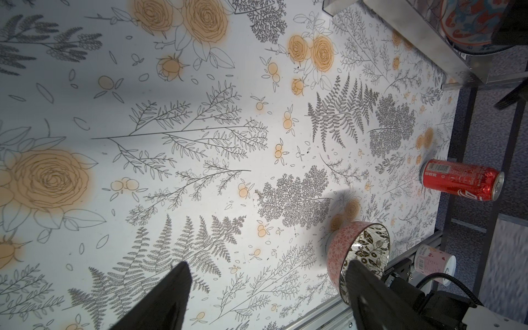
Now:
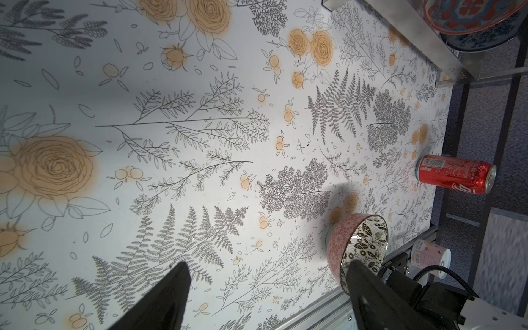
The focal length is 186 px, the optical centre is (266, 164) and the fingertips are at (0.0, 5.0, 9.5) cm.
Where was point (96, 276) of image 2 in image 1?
[92, 287]
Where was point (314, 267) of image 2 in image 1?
[314, 274]
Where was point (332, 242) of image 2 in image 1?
[332, 251]
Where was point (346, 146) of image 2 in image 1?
[348, 152]
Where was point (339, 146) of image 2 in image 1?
[340, 152]
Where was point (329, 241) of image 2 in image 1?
[329, 249]
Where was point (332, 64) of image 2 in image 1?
[333, 70]
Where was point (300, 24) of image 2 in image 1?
[299, 30]
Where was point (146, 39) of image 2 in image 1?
[141, 50]
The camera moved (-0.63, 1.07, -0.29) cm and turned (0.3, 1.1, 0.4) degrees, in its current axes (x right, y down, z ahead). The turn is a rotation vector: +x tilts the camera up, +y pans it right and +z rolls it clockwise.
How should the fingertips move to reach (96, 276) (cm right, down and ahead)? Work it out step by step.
Same point in image 1: (92, 287)
Lens distortion: small
Without the rotation = (92, 287) rotated by (-0.3, -1.1, -0.4) degrees = (85, 292)
Shift in y = 292 − 276 = 16 px
Pixels from centre = 292 − 164 = 128 px
Depth = (focal length × move down − pixels from centre × move ahead) / shift = (186 × 1.07 − 128 × (-0.29)) / 16 = (199.02 − (-37.12)) / 16 = 236.14 / 16 = 14.8 cm
Right of the camera ≈ -13.6 cm
Down from the camera ≈ 8.4 cm
From the fingertips = (right, down, depth) − fingertips = (-13.6, 8.4, 14.8) − (0.0, 5.0, 9.5) = (-13.6, 3.4, 5.3) cm
Between the fingers? no
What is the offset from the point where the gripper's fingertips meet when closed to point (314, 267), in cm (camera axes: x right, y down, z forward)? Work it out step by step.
Same point in image 1: (314, 274)
Lens distortion: small
Without the rotation = (314, 274) rotated by (-0.3, -1.1, -0.4) degrees = (311, 274)
Shift in y = 274 − 267 = 7 px, too small to triangulate
Estimated depth ≈ 30.6 cm
Right of the camera ≈ 7.9 cm
Down from the camera ≈ 16.0 cm
From the fingertips = (right, down, depth) − fingertips = (7.9, 16.0, 30.6) − (0.0, 5.0, 9.5) = (7.9, 11.0, 21.1) cm
Between the fingers? no
